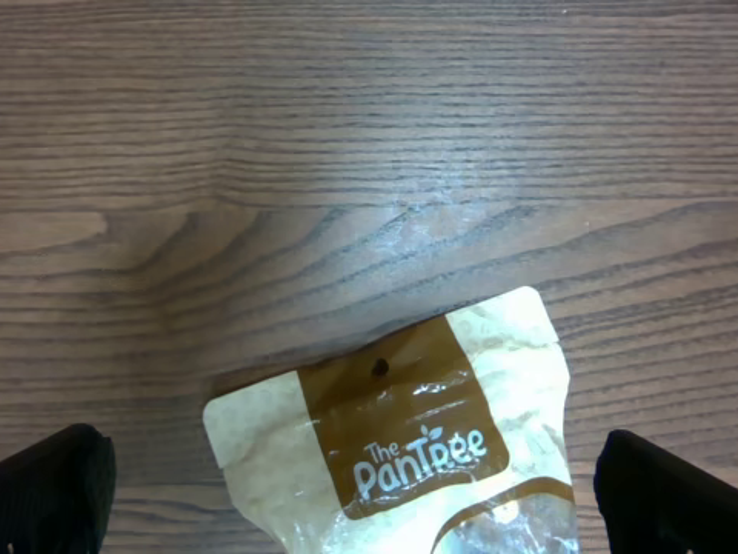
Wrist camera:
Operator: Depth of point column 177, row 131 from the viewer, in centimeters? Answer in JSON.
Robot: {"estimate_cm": 20.9}
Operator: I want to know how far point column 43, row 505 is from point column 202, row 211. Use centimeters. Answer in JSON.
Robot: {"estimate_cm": 15.1}
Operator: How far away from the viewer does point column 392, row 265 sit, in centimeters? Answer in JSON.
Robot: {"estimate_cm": 22.1}
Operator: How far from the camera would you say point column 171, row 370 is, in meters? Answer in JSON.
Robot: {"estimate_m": 0.216}
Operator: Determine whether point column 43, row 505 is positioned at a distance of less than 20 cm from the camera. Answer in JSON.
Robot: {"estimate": true}
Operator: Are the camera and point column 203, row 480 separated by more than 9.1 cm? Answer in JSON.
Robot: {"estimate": true}
